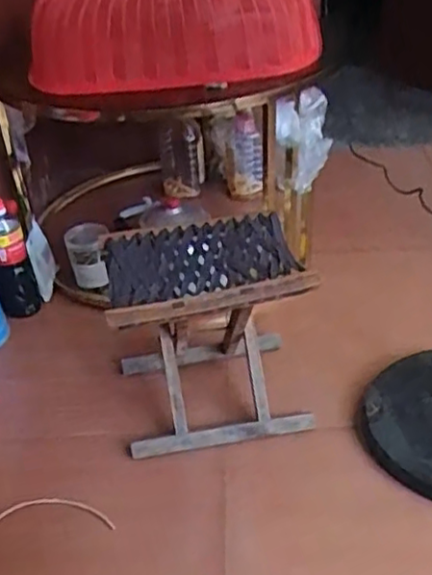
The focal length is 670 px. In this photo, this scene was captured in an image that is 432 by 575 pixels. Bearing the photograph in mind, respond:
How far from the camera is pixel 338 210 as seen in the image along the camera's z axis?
1.564m

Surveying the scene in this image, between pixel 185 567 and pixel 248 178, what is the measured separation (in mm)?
1157

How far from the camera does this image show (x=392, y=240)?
4.977 ft

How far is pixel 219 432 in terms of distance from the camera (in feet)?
3.631

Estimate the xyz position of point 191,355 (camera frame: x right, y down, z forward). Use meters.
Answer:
(-0.046, 0.130, 1.271)

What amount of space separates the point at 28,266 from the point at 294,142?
578 millimetres

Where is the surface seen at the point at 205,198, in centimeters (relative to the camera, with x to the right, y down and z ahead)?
(-2.9, -23.8, 182.4)

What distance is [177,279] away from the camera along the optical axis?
3.296 feet

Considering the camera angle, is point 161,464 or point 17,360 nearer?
point 161,464

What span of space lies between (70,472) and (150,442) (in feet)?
0.465

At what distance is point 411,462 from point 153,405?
0.448 m

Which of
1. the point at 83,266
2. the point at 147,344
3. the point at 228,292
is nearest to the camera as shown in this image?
the point at 228,292

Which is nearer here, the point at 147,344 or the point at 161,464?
the point at 161,464

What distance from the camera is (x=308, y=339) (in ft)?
4.725

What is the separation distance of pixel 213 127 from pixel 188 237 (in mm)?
797

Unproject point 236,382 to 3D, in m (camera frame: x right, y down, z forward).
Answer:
(0.039, 0.185, 1.291)

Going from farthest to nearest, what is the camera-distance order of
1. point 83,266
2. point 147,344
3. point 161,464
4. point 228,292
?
point 83,266 > point 147,344 > point 161,464 > point 228,292

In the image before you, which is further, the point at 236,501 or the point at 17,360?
the point at 17,360

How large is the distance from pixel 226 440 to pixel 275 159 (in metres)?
0.600

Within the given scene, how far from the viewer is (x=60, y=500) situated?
1034 millimetres

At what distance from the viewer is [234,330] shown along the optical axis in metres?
1.143

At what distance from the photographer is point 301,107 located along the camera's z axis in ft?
4.294

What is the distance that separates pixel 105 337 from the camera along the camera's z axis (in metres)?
1.302
